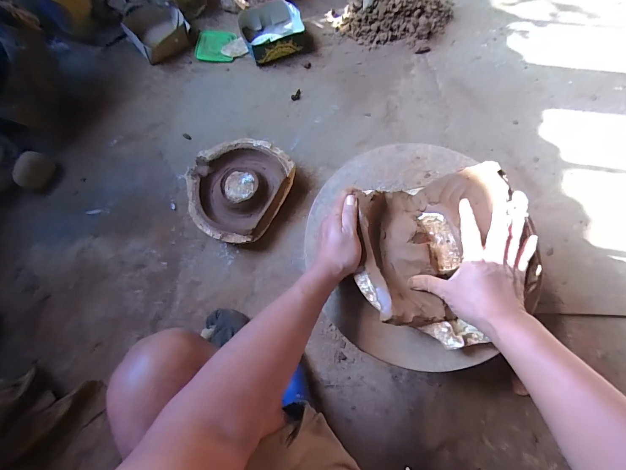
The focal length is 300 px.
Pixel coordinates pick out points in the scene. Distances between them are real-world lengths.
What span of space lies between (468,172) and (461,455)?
0.597m

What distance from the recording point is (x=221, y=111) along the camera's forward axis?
97.1cm

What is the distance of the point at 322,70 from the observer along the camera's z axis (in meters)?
1.008

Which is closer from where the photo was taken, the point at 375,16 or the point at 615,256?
the point at 615,256

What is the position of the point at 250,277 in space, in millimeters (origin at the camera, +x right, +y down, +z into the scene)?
(-168, 115, 815)

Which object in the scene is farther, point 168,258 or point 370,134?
point 370,134

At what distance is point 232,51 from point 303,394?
1083 mm

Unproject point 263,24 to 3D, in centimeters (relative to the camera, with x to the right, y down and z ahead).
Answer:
(-17.6, -74.5, 106.9)

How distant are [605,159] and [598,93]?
0.714 ft

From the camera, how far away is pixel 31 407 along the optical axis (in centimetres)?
65.8

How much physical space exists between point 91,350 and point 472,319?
842mm

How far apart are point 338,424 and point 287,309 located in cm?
46.7

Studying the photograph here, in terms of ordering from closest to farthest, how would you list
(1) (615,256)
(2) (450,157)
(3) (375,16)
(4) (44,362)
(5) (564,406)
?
(5) (564,406) → (2) (450,157) → (4) (44,362) → (1) (615,256) → (3) (375,16)

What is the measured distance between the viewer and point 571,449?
285 mm

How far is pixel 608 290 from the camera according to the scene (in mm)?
767

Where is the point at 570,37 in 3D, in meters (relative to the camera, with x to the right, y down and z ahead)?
(0.888, -0.681, 1.043)

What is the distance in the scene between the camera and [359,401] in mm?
700

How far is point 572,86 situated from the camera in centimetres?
98.3

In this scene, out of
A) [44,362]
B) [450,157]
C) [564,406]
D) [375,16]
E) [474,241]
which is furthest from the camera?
[375,16]

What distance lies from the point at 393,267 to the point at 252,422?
294 millimetres

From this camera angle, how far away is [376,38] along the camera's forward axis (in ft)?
3.413

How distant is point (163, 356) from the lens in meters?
0.320

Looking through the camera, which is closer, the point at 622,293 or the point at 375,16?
the point at 622,293
